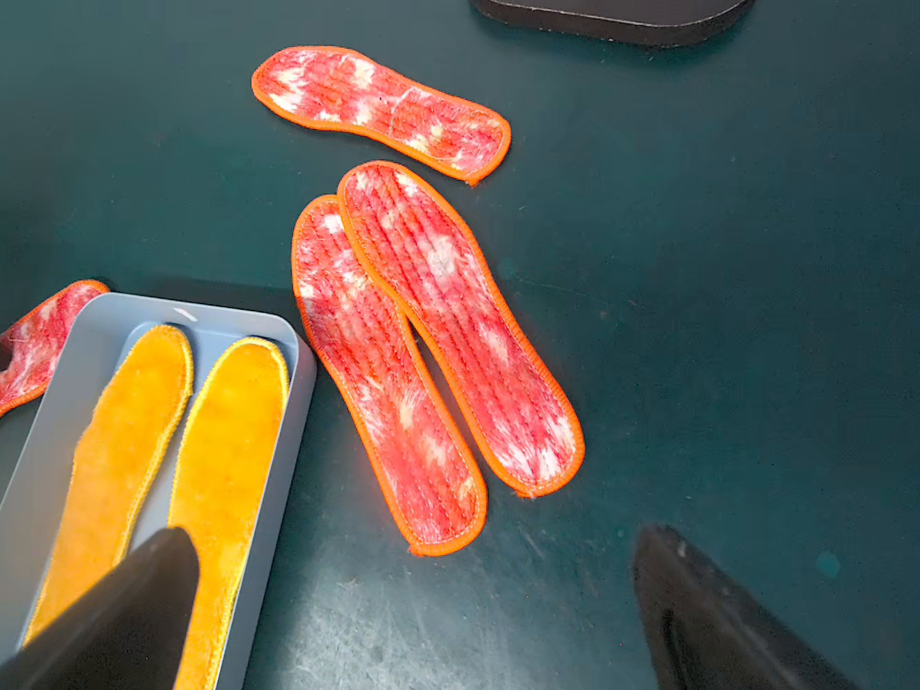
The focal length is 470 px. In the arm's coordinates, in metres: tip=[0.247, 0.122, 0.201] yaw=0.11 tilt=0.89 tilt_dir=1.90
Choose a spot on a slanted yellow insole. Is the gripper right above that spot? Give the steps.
Slanted yellow insole: at (139, 410)
Spot straight below the gripper: (489, 527)
Error right in the image ≈ -0.243 m
Error up in the image ≈ 0.066 m
Image right, in the arm's axes = (cos(yaw), sin(yaw)) = (cos(0.11), sin(0.11)) = (0.994, 0.110)
Image up, in the arm's axes = (-sin(yaw), cos(yaw)) = (-0.110, 0.994)
Move = error right × image right + error up × image up = -0.243 × (0.994, 0.110) + 0.066 × (-0.110, 0.994) = (-0.249, 0.039) m
New position = tip + move = (0.247, 0.122) + (-0.249, 0.039) = (-0.002, 0.161) m
Distance to move = √((-0.249)² + 0.039²) = 0.252 m
Lined up (within 0.02 m)? 0.252 ≥ 0.02, so no
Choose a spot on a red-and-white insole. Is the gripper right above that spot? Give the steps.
Red-and-white insole: at (414, 244)
Spot straight below the gripper: (489, 527)
Error right in the image ≈ -0.041 m
Error up in the image ≈ 0.167 m
Image right, in the arm's axes = (cos(yaw), sin(yaw)) = (cos(0.11), sin(0.11)) = (0.994, 0.110)
Image up, in the arm's axes = (-sin(yaw), cos(yaw)) = (-0.110, 0.994)
Move = error right × image right + error up × image up = -0.041 × (0.994, 0.110) + 0.167 × (-0.110, 0.994) = (-0.059, 0.161) m
New position = tip + move = (0.247, 0.122) + (-0.059, 0.161) = (0.188, 0.283) m
Distance to move = √((-0.059)² + 0.161²) = 0.171 m
Lined up (within 0.02 m)? 0.171 ≥ 0.02, so no
